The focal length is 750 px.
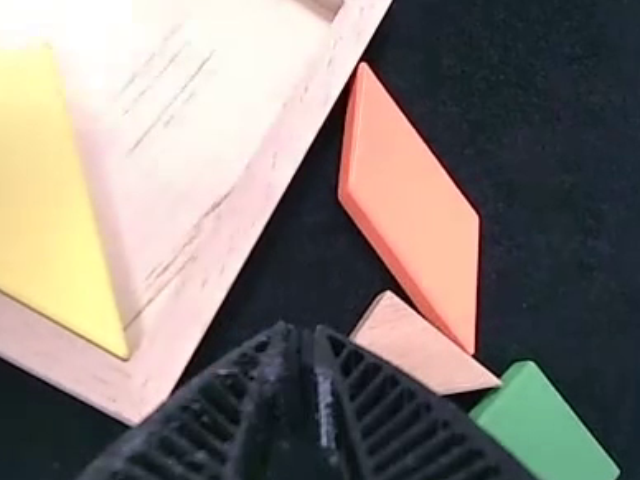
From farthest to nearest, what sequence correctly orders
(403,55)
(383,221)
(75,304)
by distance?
(403,55), (383,221), (75,304)

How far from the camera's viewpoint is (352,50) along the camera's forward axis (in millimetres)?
185

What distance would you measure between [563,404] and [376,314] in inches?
1.93

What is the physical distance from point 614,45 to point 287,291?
0.423ft

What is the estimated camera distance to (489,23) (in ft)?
0.69

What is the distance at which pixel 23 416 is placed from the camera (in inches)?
5.87

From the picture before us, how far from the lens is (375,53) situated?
19.6 centimetres

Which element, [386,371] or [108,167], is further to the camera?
[108,167]

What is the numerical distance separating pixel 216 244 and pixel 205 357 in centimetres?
2.4

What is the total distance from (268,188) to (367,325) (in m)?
0.04

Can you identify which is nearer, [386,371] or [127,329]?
[386,371]

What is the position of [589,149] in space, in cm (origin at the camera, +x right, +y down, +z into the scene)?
(7.6, -2.6, 20.8)

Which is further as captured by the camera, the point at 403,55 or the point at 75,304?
the point at 403,55

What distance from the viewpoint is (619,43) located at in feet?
0.73

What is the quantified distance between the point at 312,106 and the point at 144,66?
1.54 inches

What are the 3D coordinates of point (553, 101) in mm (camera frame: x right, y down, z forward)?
(66, -39, 209)

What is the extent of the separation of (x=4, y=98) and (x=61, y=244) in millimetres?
33

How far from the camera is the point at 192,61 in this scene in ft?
0.58

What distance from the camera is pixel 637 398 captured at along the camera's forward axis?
191 millimetres

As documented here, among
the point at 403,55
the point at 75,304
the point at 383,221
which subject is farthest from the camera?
the point at 403,55

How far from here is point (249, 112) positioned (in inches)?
7.02

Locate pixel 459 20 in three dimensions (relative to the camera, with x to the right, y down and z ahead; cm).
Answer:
(3.9, -6.1, 20.7)

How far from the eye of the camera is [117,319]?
0.501 feet
